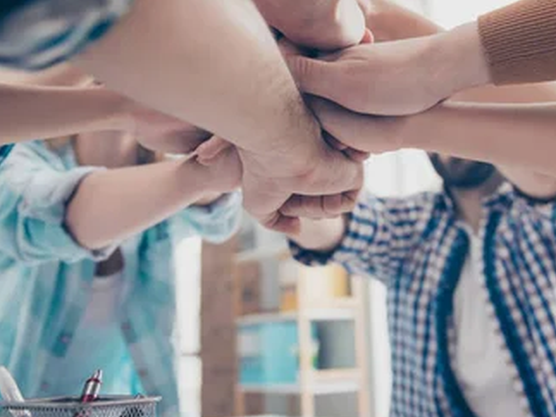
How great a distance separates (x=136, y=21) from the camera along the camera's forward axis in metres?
0.35

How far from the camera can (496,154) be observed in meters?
0.68

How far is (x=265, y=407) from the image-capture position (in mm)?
3512

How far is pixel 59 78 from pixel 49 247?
26cm

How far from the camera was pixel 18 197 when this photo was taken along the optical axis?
1058 mm

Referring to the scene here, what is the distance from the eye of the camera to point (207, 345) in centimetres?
409

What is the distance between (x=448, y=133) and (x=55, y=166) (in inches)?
32.8

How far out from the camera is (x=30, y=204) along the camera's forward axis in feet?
3.36

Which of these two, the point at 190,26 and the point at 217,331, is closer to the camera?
the point at 190,26

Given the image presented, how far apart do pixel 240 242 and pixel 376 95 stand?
3.24 meters

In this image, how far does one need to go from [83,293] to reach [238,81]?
2.78 ft

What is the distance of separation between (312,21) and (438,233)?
0.63 m

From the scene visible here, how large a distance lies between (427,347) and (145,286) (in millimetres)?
527

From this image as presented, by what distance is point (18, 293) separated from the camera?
47.9 inches

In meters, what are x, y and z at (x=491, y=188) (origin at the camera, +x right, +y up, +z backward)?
(0.39, 0.04, -1.18)

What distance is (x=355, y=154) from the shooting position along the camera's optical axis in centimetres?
78

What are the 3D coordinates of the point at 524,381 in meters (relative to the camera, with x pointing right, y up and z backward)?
(0.39, -0.27, -1.01)

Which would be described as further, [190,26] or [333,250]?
[333,250]

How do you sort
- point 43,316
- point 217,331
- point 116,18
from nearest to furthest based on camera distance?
1. point 116,18
2. point 43,316
3. point 217,331

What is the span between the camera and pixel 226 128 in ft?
1.72

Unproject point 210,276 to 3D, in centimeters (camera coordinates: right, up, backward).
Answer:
(-42, -43, -414)

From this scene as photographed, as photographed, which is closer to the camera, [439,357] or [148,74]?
[148,74]

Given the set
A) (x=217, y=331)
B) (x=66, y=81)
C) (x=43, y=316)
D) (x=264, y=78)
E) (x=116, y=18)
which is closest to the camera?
(x=116, y=18)
